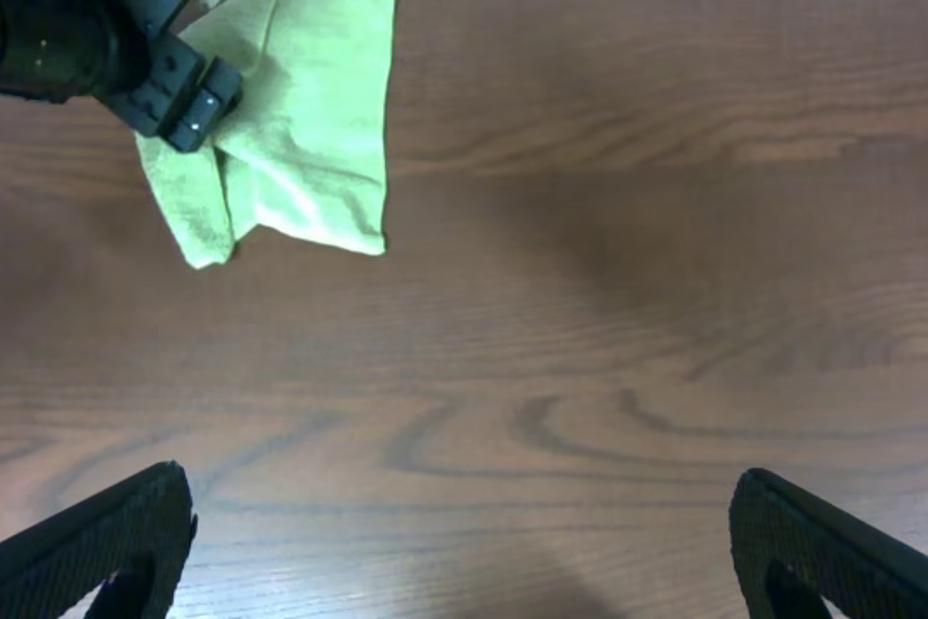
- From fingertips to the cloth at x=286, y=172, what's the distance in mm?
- about 383 mm
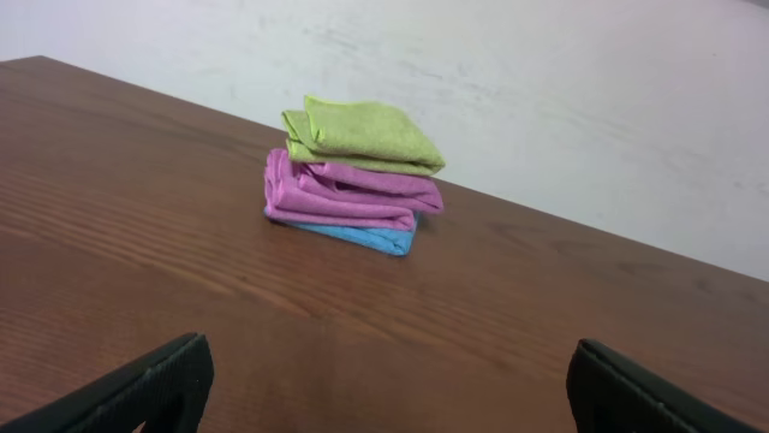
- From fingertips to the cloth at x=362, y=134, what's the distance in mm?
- about 317 mm
